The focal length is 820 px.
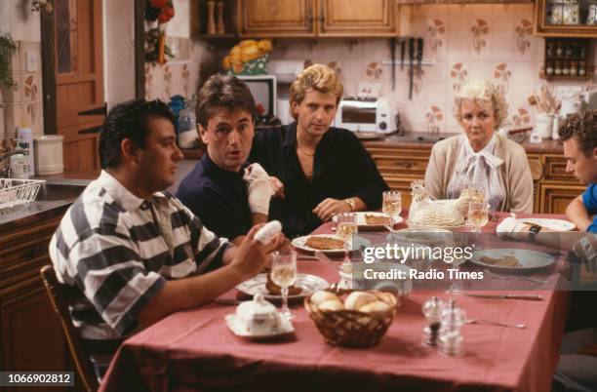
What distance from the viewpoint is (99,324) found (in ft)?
6.73

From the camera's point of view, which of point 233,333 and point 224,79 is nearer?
point 233,333

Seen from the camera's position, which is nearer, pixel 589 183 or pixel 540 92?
pixel 589 183

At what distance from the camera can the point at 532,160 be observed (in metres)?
5.02

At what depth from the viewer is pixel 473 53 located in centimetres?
568

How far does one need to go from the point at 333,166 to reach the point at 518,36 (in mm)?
2629

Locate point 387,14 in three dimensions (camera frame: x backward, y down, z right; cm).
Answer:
(-550, -122, 60)

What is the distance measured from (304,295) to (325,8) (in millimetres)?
3880

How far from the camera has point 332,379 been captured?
1633mm

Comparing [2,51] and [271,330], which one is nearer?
[271,330]

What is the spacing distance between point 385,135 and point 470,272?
3263mm

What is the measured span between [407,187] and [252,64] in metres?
1.50

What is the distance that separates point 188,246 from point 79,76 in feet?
8.42

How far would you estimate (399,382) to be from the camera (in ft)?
5.21

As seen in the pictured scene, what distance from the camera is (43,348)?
3.09m

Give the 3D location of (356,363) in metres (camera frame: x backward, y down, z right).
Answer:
(-1.64, 0.33, 0.12)

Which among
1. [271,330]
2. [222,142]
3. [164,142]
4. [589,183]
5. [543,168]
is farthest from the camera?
[543,168]

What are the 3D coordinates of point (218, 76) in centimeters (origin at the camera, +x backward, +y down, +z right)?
(-265, -38, -26)

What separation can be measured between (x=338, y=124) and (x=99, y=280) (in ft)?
13.3

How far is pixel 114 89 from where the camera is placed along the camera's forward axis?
4.88m

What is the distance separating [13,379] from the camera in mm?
2887

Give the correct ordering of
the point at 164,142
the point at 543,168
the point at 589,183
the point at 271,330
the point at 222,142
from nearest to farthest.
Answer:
the point at 271,330
the point at 164,142
the point at 222,142
the point at 589,183
the point at 543,168

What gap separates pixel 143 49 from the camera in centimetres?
480
